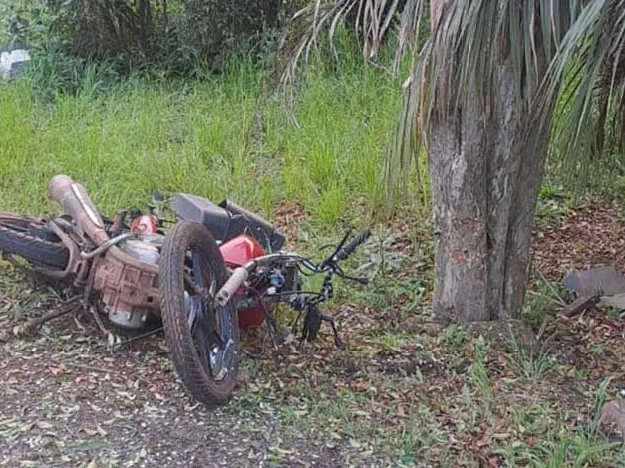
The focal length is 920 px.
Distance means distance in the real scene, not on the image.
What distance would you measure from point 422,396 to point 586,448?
1.65ft

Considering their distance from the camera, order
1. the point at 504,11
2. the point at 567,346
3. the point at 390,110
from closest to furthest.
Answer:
1. the point at 504,11
2. the point at 567,346
3. the point at 390,110

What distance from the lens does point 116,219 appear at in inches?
124

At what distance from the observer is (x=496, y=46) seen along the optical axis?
2287 mm

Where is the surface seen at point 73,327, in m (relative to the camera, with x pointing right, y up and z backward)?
(-0.77, -0.30, -2.96)

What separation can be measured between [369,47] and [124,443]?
4.48 feet

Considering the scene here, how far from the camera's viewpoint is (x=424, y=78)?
249 centimetres

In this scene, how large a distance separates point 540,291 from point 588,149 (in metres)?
1.32

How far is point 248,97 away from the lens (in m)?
5.40

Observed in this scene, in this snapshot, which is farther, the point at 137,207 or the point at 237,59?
the point at 237,59

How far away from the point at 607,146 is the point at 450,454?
5.25 feet

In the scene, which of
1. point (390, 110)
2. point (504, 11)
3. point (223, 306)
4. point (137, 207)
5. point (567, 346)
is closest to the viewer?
point (504, 11)

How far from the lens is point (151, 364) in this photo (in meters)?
2.77

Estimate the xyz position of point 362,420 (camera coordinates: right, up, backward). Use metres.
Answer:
(0.14, -0.52, -2.56)

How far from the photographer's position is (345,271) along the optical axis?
3.78 m

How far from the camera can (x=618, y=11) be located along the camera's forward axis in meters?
2.03

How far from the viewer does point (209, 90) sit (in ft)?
18.4

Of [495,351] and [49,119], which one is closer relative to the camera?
[495,351]

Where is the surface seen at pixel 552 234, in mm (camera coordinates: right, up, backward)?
(1124, -2, -4351)

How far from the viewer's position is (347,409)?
2.61 meters

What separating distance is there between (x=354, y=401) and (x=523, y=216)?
91cm

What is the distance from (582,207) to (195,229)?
8.22ft

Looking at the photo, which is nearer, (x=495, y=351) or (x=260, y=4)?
(x=495, y=351)
